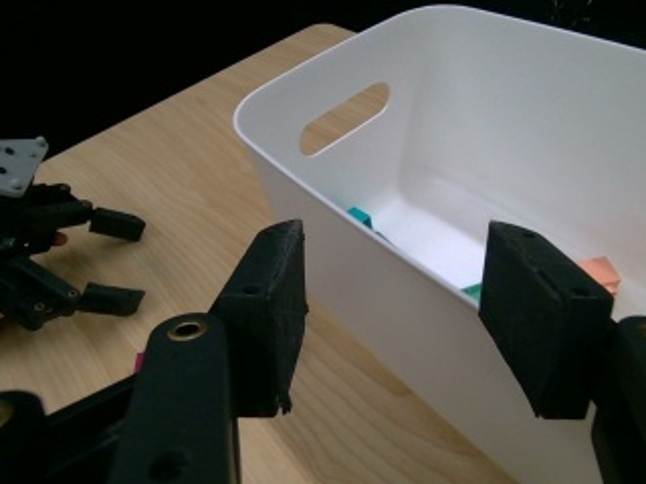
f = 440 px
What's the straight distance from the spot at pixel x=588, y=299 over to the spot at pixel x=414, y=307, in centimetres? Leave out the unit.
11
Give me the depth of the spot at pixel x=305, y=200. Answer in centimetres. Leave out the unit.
19
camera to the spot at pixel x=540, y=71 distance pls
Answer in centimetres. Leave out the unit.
26
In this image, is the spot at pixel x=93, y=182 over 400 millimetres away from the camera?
Yep.
